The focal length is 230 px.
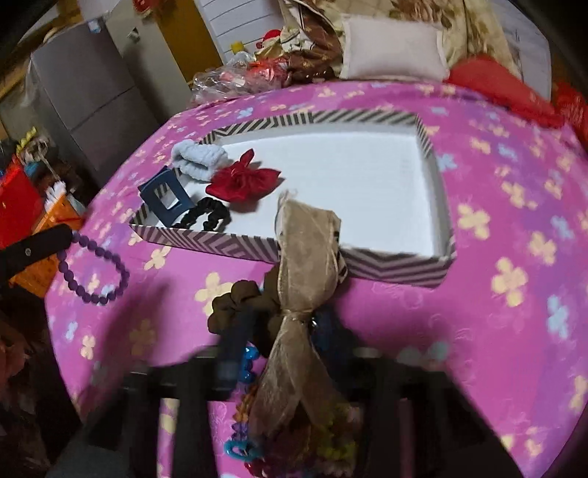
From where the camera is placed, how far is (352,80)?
598 millimetres

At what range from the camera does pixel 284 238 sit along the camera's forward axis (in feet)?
0.34

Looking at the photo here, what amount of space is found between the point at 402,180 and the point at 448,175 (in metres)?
0.06

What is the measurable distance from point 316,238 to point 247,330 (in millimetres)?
53

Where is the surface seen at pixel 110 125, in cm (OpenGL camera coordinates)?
(-100.2, 73.2, -85.3)

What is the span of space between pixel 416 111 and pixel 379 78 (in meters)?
0.44

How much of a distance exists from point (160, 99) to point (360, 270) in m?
1.90

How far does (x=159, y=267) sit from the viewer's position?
22.5 centimetres

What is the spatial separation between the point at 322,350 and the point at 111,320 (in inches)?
9.97

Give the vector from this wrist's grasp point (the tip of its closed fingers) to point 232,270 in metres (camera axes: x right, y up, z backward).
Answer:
(-0.045, 0.021, -0.062)

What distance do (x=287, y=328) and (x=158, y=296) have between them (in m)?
0.17

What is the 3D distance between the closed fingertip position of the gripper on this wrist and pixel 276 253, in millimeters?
47

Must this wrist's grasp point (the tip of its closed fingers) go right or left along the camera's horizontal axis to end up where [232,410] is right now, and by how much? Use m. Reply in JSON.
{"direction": "left", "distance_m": 0.035}

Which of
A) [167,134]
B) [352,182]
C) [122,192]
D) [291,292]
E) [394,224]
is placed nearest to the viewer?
[291,292]

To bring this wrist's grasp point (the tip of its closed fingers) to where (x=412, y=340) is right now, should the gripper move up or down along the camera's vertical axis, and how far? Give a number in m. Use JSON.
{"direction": "down", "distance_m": 0.019}

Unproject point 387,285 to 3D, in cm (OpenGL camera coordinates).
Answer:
(7.2, -2.3, -14.3)

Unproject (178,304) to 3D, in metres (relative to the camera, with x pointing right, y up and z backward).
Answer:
(-0.097, -0.048, -0.187)

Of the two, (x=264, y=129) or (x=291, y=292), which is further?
(x=264, y=129)

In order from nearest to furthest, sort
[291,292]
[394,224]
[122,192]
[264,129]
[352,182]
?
[291,292], [394,224], [352,182], [264,129], [122,192]

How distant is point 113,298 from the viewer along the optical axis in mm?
222

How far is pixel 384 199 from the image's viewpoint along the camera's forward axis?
0.19m

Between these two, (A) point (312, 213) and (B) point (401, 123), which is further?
(B) point (401, 123)

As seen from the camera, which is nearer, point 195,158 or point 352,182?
point 352,182

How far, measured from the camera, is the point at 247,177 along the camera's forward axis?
239mm

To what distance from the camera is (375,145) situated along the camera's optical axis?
240 mm

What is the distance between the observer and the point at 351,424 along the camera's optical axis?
0.295 ft

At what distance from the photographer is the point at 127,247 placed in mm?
278
